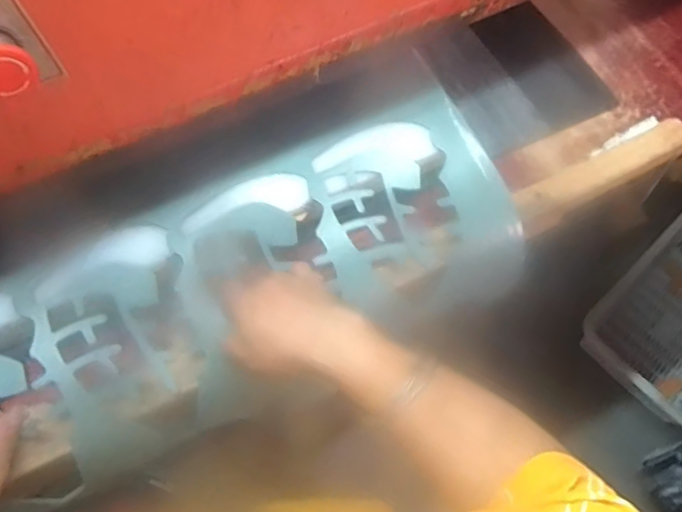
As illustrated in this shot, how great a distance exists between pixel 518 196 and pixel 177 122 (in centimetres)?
32.2

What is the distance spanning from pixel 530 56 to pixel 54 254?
1.805 ft

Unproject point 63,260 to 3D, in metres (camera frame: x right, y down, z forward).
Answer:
(-0.232, 0.003, 0.462)

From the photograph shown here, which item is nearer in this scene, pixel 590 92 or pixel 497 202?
pixel 497 202

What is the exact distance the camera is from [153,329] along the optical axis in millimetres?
467

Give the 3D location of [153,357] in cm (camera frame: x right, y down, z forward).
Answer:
(-15.6, 8.4, 46.1)

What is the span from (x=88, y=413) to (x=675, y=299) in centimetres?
150.2

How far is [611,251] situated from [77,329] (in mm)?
1350

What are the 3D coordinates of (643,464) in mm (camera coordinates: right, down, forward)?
(698, 480, 1277)

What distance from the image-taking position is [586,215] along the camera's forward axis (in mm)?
1444

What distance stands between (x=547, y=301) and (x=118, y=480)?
123.3 centimetres

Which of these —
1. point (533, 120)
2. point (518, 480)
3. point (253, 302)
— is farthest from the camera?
point (533, 120)

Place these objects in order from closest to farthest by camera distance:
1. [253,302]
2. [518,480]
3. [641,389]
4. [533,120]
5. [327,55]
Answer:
[518,480]
[253,302]
[327,55]
[533,120]
[641,389]

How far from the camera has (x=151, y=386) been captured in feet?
1.493

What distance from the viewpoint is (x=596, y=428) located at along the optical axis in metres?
1.381

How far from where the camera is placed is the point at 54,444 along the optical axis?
0.436 m

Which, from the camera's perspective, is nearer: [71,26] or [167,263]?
[71,26]

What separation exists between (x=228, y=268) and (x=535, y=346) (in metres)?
1.173

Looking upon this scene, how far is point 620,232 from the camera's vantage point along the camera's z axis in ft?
4.799

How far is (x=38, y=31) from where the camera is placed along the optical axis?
34.5cm

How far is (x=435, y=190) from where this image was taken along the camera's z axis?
511 millimetres

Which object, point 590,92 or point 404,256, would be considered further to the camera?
point 590,92

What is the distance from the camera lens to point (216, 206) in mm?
491
